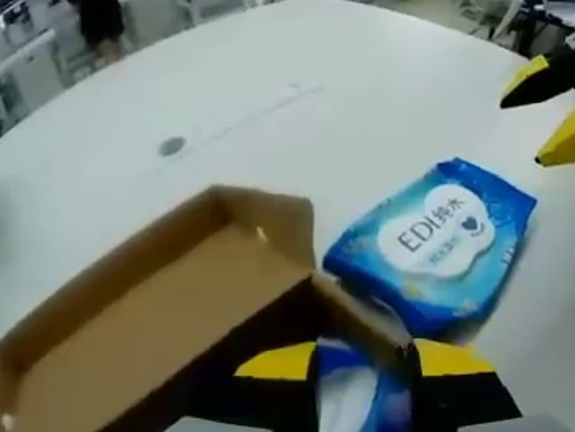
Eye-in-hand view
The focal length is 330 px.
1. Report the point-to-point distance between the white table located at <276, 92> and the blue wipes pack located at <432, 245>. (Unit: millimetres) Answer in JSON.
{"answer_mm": 359}
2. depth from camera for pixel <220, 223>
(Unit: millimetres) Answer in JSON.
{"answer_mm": 305}
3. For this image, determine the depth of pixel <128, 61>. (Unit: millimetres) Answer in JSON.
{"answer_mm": 751}
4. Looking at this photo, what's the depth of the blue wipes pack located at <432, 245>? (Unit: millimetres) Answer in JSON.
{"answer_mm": 233}
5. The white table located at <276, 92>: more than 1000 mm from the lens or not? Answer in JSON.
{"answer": false}
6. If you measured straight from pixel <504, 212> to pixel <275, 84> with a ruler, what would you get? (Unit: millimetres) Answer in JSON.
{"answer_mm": 399}
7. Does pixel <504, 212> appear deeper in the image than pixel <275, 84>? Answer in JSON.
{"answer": false}
